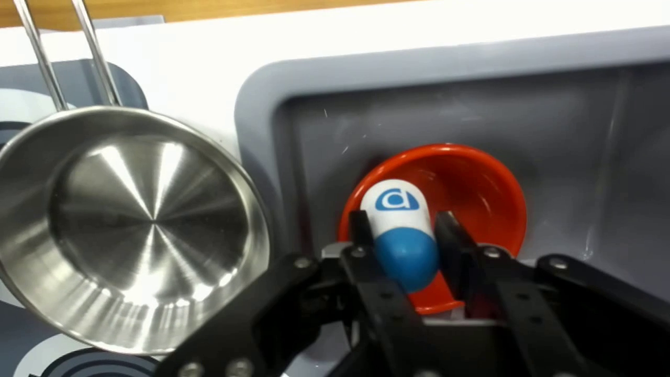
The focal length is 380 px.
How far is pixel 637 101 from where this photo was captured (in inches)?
9.48

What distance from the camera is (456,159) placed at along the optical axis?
0.711ft

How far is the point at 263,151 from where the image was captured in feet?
0.577

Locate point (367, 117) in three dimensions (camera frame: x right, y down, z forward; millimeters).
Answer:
(21, -47, 246)

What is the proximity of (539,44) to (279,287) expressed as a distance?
0.149 metres

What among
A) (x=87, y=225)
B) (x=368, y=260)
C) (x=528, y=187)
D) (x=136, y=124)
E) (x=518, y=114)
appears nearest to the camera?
(x=368, y=260)

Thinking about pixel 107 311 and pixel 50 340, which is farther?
pixel 50 340

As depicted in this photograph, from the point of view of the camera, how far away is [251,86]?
0.541ft

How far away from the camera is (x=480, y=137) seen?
10.16 inches

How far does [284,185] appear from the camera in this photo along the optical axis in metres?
0.194

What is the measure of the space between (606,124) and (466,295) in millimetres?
201

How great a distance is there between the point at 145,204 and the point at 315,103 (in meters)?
0.115

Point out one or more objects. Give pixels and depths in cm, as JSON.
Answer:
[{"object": "pan", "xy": [152, 209], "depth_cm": 18.5}, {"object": "grey sink", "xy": [565, 157], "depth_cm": 26.7}, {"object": "white bottle", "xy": [392, 202], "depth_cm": 17.1}, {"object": "red dish", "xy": [473, 191], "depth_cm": 23.9}]

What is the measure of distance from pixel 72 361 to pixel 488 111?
29.5cm

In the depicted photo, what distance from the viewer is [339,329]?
0.808 feet

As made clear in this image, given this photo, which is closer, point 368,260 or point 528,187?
point 368,260

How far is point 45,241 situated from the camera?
181mm

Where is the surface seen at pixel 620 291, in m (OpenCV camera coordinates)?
(0.078, 0.028, 0.106)
